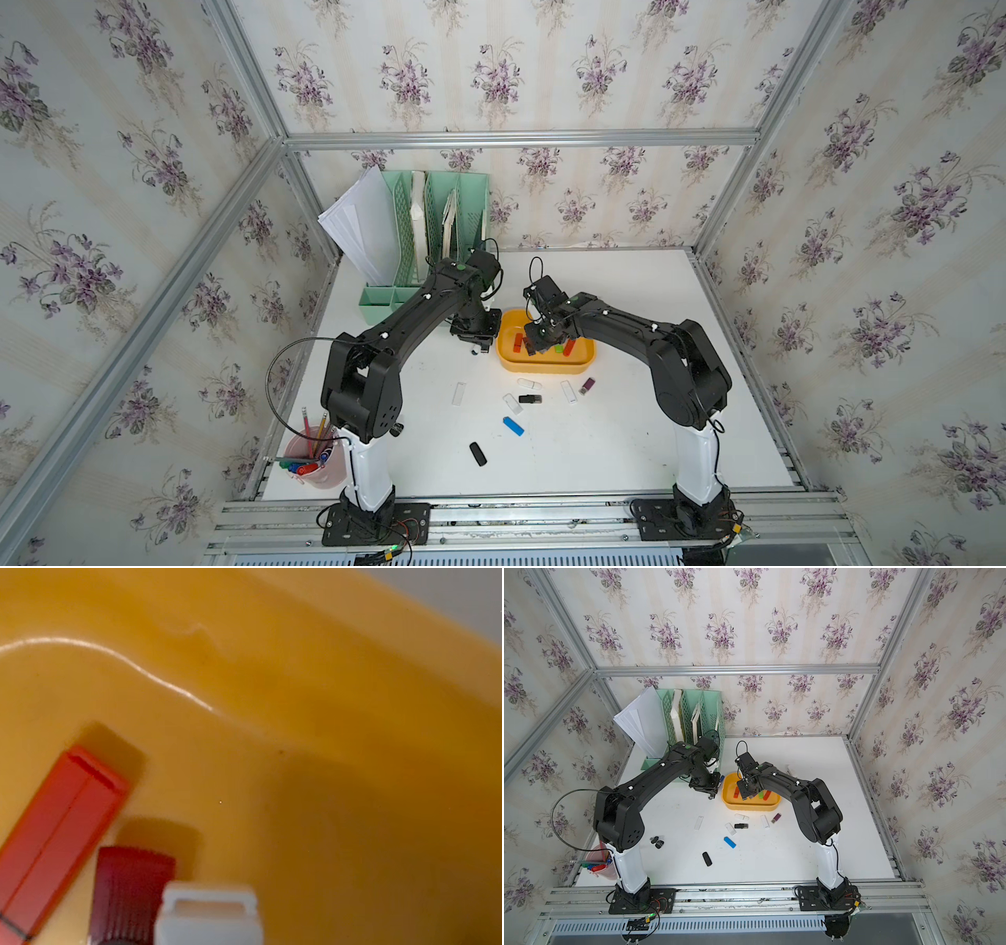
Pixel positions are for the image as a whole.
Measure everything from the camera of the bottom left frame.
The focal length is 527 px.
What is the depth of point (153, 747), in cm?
12.0
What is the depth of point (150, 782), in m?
0.121
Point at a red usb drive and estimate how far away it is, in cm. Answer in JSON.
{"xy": [130, 906], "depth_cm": 11.6}
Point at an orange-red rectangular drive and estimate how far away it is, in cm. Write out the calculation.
Position in the image: (37, 870)
Edges: (0, 850), (65, 892)
Size in pixels = sqrt((65 - 0)^2 + (892 - 850)^2) = 77 px
Actual size: about 1.7 cm
Distance = focal length * actual size / size in pixels = 527 * 1.7 / 77 = 11.6 cm
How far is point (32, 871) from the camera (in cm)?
11.8
